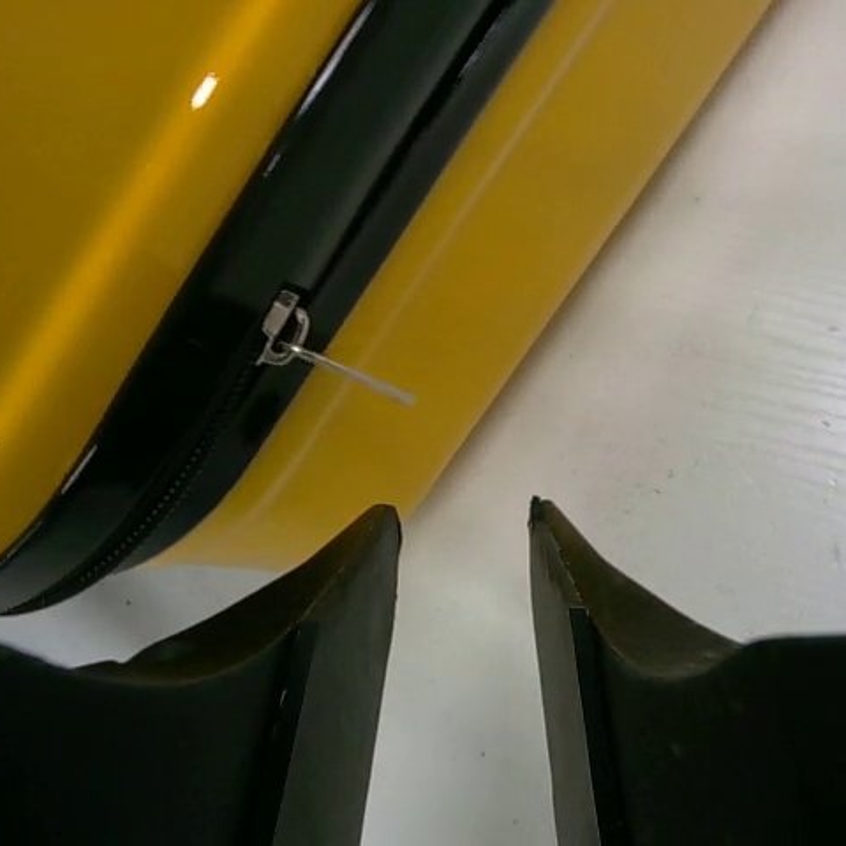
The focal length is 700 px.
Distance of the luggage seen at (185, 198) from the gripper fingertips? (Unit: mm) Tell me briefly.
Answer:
The luggage seen at (185, 198) is 81 mm away.
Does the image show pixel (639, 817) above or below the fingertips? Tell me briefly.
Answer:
In the image, pixel (639, 817) is below the fingertips.
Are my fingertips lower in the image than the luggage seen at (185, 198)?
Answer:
Yes.
